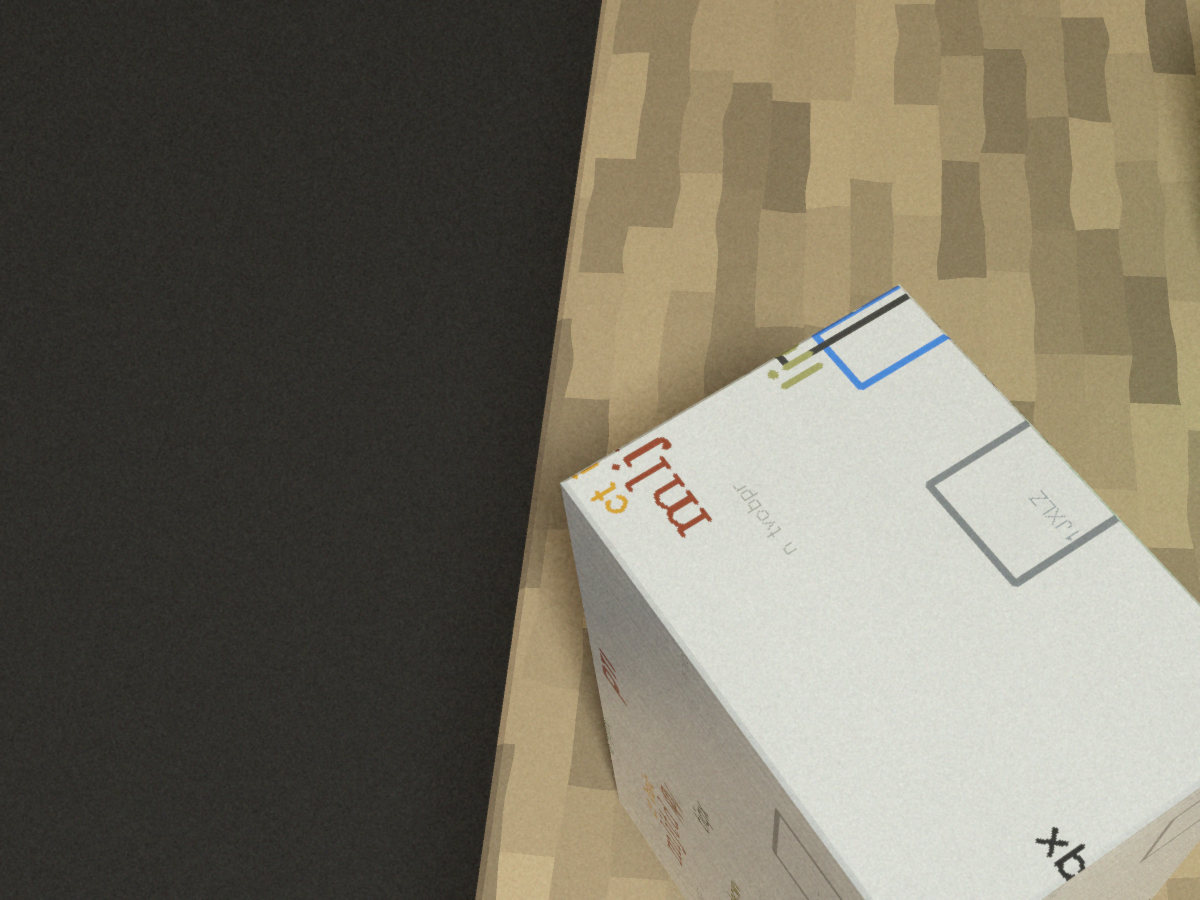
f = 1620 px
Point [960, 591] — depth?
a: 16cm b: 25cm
b: 25cm
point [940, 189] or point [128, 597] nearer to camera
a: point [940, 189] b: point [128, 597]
a: point [940, 189]
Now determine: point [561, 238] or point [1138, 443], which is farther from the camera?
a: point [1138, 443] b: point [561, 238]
b: point [561, 238]
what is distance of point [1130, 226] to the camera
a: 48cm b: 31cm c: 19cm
a: 48cm
